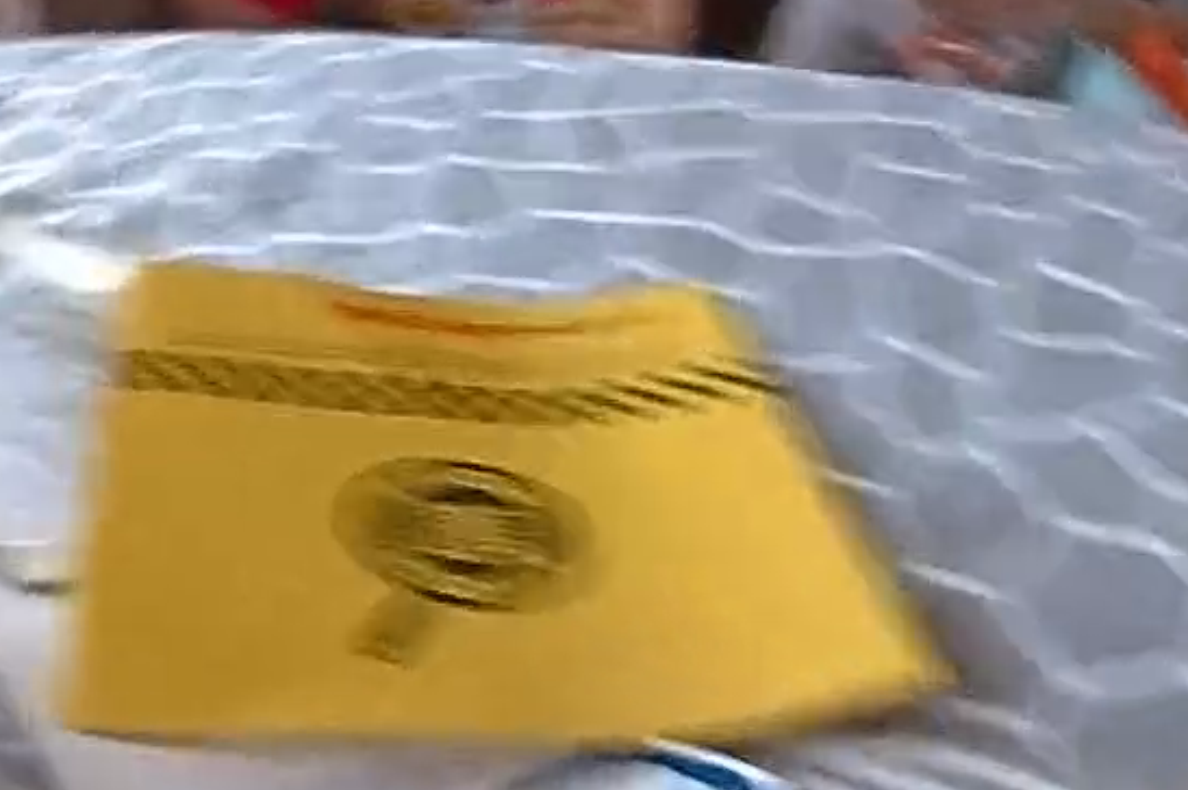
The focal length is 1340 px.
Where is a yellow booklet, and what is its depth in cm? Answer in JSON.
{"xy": [370, 517], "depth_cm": 21.1}
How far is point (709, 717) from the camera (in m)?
0.19
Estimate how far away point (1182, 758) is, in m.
0.18
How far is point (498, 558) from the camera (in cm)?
21.1
